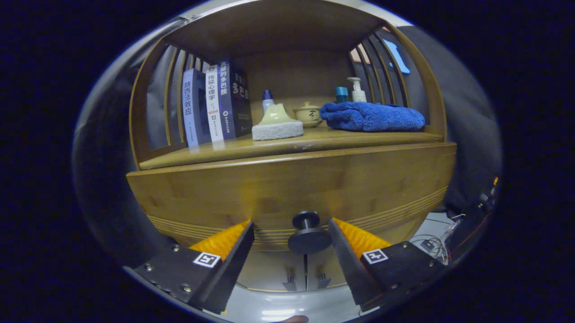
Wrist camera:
the short blue container at [341, 94] farther than the pale sponge block at [277, 127] by: 0.18 m.
farther one between the folded blue towel at [372, 116] and the blue cap at [267, 94]: The blue cap.
the small lidded cup at [307, 113] distance from viewpoint: 0.36 m.
3D dist the surface at [235, 233] to the desk at [314, 144]: 0.12 m.
the surface at [346, 185] observed depth: 0.14 m.
camera-to-surface at [306, 209] distance: 0.14 m.
